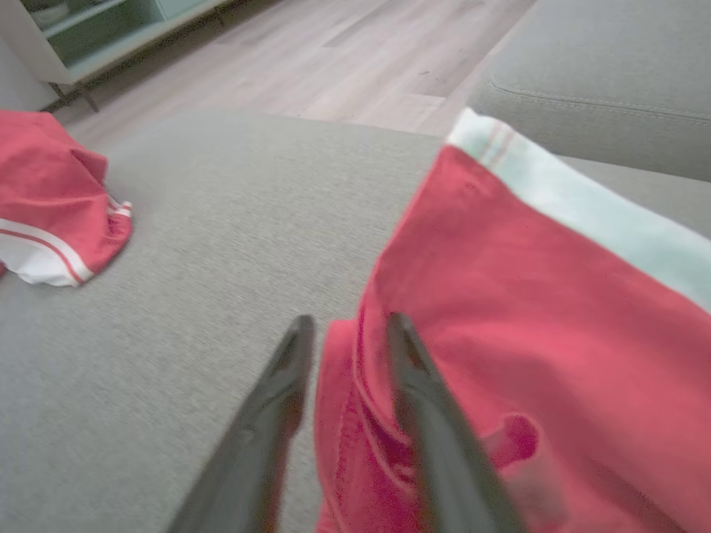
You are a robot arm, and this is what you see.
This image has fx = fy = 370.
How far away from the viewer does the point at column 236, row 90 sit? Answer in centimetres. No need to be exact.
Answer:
151 centimetres
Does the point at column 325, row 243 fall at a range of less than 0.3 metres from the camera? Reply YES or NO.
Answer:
YES
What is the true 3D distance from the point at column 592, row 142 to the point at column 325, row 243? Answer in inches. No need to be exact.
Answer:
14 inches
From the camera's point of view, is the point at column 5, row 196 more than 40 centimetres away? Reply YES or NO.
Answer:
NO
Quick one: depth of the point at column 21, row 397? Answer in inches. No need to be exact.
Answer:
9 inches
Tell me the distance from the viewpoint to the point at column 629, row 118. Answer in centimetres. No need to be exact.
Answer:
39 centimetres
